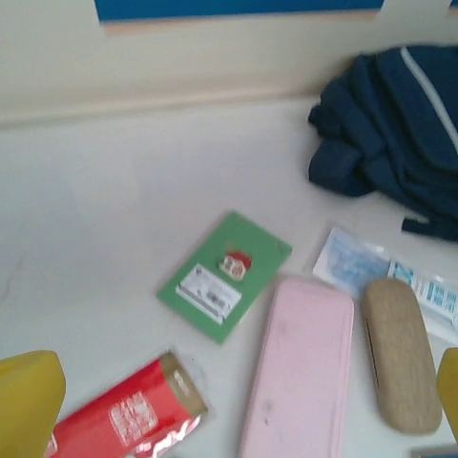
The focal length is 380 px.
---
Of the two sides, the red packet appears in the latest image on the left.
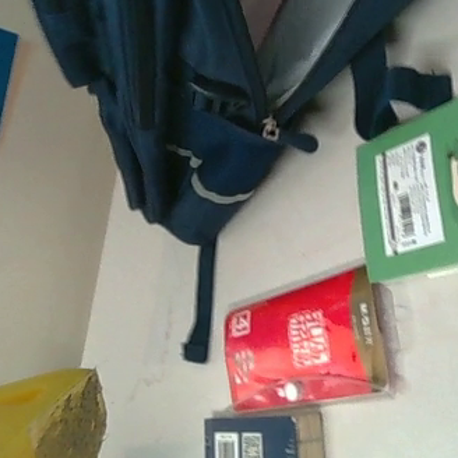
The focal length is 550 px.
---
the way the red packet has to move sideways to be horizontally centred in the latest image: left.
